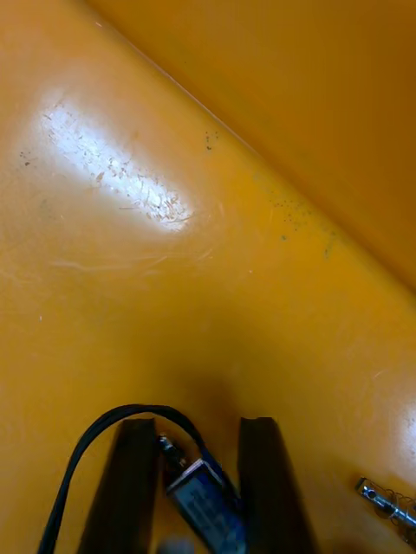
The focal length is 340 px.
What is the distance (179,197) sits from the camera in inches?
4.31

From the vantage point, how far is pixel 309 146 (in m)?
0.093

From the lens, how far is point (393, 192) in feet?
0.281

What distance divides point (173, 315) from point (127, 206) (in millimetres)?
37

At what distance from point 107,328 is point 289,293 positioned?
60 mm

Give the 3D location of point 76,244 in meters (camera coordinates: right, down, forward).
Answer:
(-0.038, -0.007, 0.106)

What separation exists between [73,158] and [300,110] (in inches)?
2.71

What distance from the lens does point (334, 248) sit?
4.49 inches

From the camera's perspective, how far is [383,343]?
0.114 metres

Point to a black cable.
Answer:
(87, 442)

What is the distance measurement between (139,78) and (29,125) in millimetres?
38

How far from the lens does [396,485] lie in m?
0.112

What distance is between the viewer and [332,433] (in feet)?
0.364

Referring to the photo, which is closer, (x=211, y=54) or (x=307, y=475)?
(x=211, y=54)

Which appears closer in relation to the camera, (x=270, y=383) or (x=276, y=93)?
(x=276, y=93)

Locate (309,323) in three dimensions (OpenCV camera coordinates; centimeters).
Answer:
(3.6, 1.8, 11.2)

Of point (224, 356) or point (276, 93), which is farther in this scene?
point (224, 356)

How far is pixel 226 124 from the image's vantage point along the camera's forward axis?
111 millimetres
